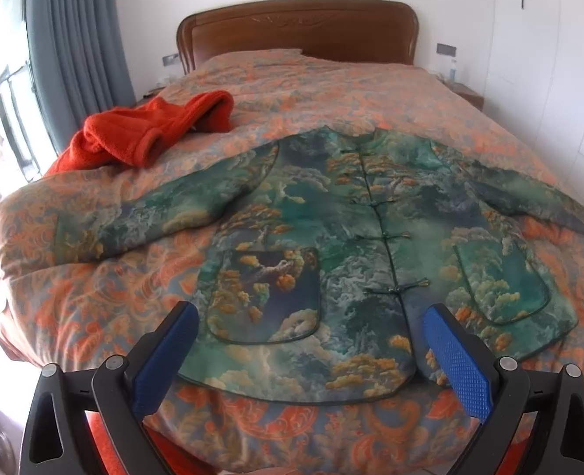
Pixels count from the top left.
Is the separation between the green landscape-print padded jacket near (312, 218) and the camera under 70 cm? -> yes
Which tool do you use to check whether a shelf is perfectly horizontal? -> A spirit level
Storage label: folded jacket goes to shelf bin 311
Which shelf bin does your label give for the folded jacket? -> The label gives shelf bin 311 for the folded jacket.
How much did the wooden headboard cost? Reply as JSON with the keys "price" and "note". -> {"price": null, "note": "The photo can't show what the headboard cost."}
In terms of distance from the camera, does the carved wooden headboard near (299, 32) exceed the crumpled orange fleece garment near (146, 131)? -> yes
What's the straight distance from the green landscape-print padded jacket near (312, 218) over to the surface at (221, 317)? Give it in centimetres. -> approx. 20.2 cm
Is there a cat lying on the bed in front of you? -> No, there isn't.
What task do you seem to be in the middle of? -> Probably folding clothes on a bed
